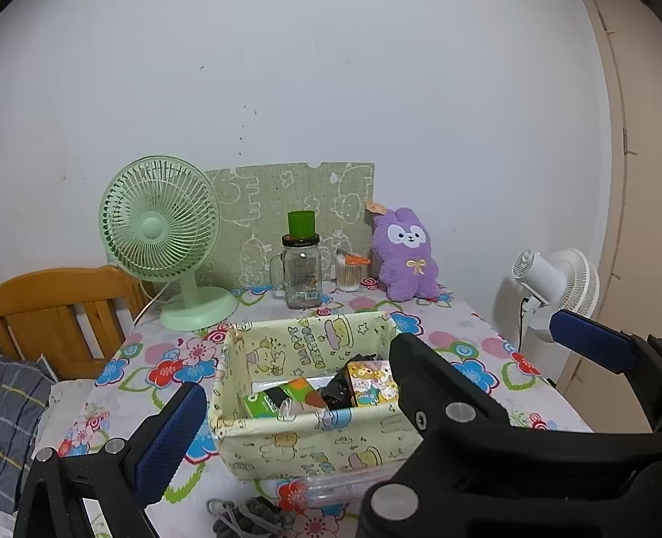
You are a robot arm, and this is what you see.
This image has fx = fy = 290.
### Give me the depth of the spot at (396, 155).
around 25.8 in

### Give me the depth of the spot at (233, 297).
around 23.8 in

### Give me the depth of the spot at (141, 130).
around 20.4 in

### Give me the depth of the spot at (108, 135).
around 19.6 in

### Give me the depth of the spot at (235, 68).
around 20.4 in

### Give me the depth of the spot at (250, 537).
around 5.6 in

